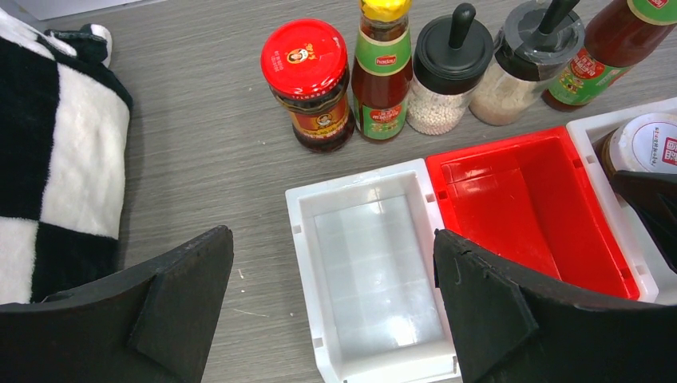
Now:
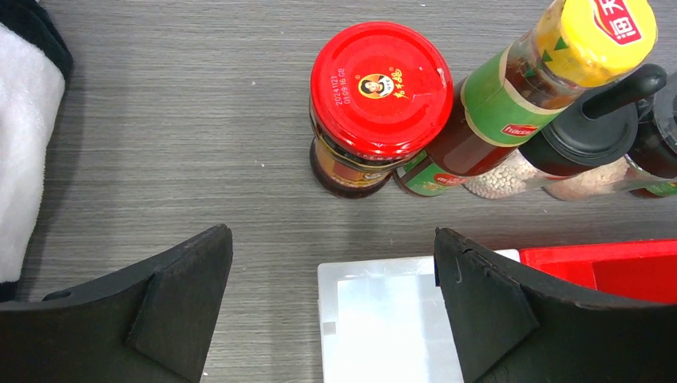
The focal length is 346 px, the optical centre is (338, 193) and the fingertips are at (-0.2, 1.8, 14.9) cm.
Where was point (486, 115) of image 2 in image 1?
[363, 56]
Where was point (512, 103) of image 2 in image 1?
[368, 43]
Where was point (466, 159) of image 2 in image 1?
[380, 94]
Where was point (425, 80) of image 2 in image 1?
[327, 45]
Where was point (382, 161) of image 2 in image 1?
[316, 101]
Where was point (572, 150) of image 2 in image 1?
[449, 72]
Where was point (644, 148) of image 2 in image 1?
[510, 62]
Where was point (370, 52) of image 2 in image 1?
[291, 38]
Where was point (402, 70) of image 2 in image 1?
[312, 43]
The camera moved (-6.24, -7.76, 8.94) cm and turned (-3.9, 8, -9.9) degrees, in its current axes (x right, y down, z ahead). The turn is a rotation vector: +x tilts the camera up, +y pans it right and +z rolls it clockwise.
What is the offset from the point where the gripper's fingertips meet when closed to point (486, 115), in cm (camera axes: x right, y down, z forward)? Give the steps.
Match in image 1: (363, 56)
Lens distortion: small
Without the rotation = (363, 56) rotated by (3.9, -8, 9.9) degrees = (341, 31)
Parallax in x = 341 - 486 = -145 px
Pixels from centre = 341 - 338 = 3 px
Depth = (focal length * move right - pixels from centre * move ahead) / parallax = (346 * (-6.24) - 3 * 8.94) / (-145) = (-2159.04 - 26.82) / (-145) = -2185.86 / (-145) = 15.1 cm
Right of the camera = (x - centre x) * depth / focal length = (486 - 338) * 15.1 / 346 = 6.5 cm
Down from the camera = (y - centre y) * depth / focal length = (115 - 193) * 15.1 / 346 = -3.4 cm
Offset = (right, down, depth) - fingertips = (6.5, -3.4, 15.1) - (-0.2, 1.8, 14.9) = (6.7, -5.2, 0.2) cm
If I closed now, would that point be between the fingertips? no
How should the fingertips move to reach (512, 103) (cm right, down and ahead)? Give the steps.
Match in image 1: (368, 43)
Lens distortion: small
Without the rotation = (368, 43) rotated by (3.9, -8, 9.9) degrees = (348, 19)
Parallax in x = 348 - 512 = -164 px
Pixels from centre = 348 - 338 = 10 px
Depth = (focal length * move right - pixels from centre * move ahead) / parallax = (346 * (-6.24) - 10 * 8.94) / (-164) = (-2159.04 - 89.4) / (-164) = -2248.44 / (-164) = 13.7 cm
Right of the camera = (x - centre x) * depth / focal length = (512 - 338) * 13.7 / 346 = 6.9 cm
Down from the camera = (y - centre y) * depth / focal length = (103 - 193) * 13.7 / 346 = -3.6 cm
Offset = (right, down, depth) - fingertips = (6.9, -3.6, 13.7) - (-0.2, 1.8, 14.9) = (7.1, -5.4, -1.2) cm
If I closed now, would that point be between the fingertips? no
